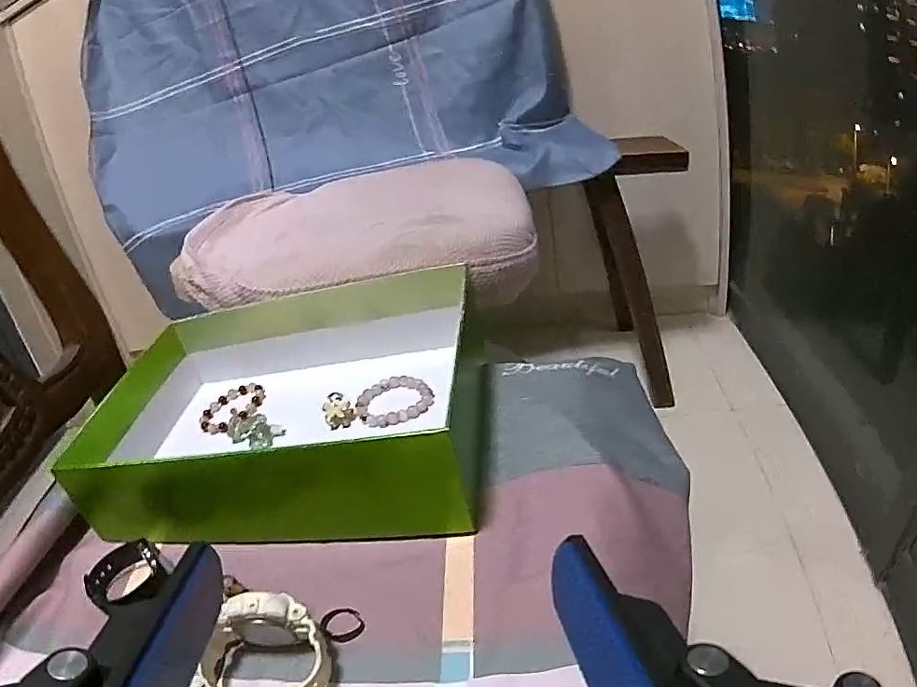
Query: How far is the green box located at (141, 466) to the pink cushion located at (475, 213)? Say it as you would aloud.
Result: Three hundred eighty-five millimetres.
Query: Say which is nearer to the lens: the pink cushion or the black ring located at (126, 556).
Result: The black ring.
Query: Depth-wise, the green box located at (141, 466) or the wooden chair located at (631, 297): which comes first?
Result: The green box.
